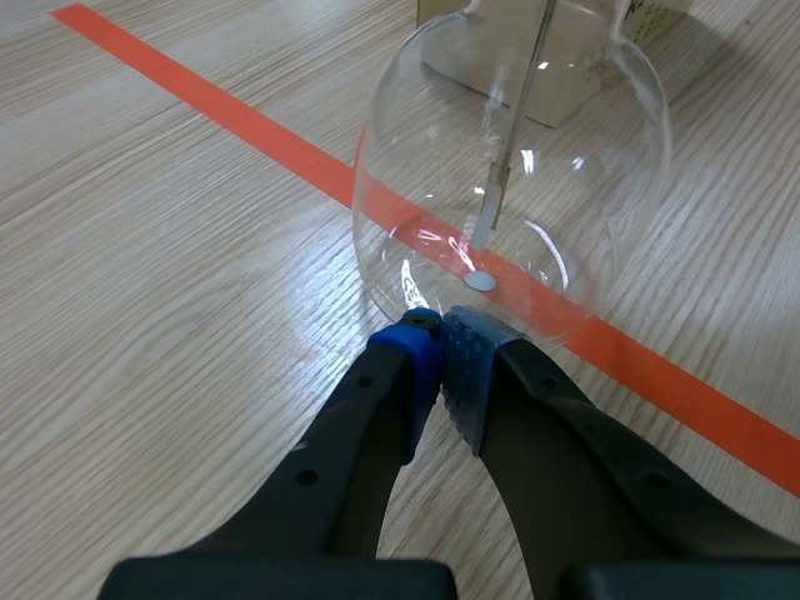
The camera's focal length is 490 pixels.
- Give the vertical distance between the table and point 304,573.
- approximately 10.5 cm
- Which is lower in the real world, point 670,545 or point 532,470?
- point 532,470
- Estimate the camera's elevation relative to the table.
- approximately 15.5 cm
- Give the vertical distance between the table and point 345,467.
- approximately 8.6 cm
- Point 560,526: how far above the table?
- approximately 6.9 cm
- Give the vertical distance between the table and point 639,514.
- approximately 9.1 cm
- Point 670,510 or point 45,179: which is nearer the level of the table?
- point 45,179
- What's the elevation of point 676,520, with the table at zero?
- approximately 9.3 cm
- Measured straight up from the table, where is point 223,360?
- approximately 0.0 cm
